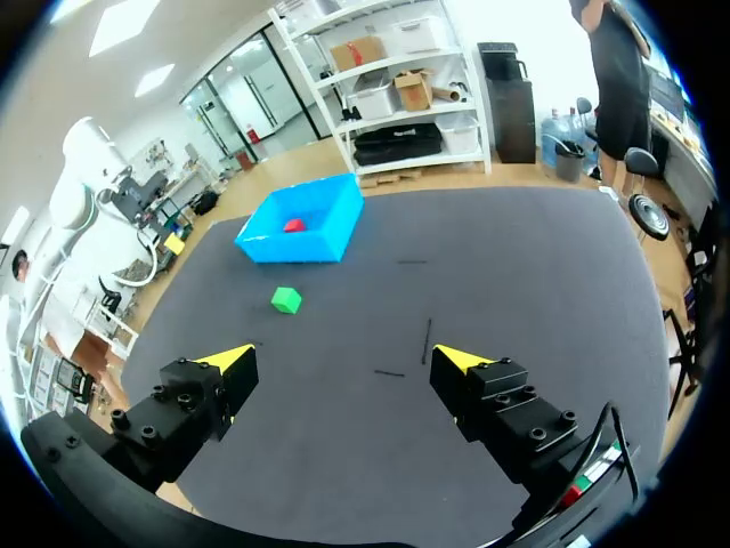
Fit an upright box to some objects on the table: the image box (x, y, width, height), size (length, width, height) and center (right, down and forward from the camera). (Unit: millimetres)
- green cube: [271, 287, 31, 27]; [35, 34, 28]; [-119, 45, 362] mm

